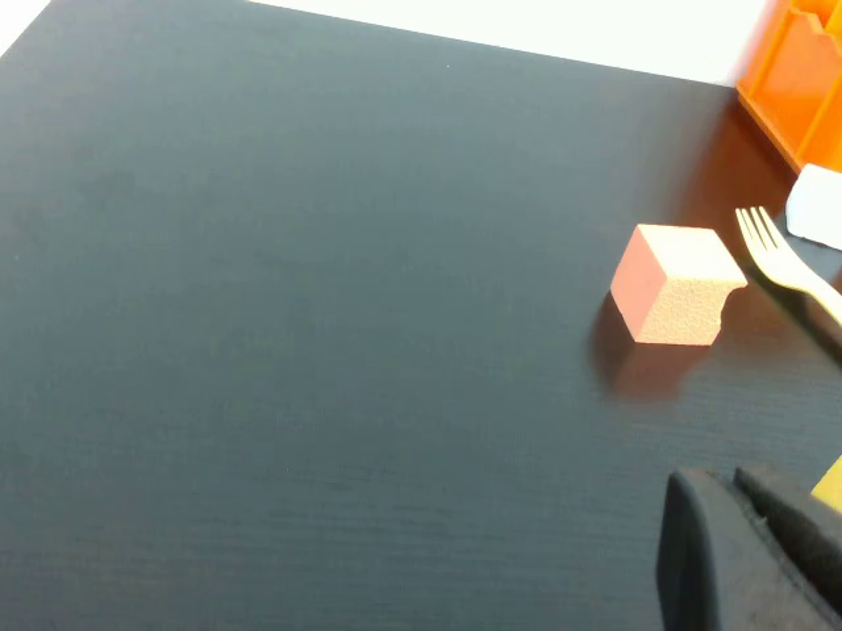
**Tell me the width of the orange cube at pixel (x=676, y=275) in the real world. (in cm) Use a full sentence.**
Side to side, the width of the orange cube at pixel (x=676, y=275) is about 5.4cm.

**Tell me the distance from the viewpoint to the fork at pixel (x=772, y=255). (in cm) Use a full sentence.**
The estimated depth of the fork at pixel (x=772, y=255) from the camera is 42.2cm.

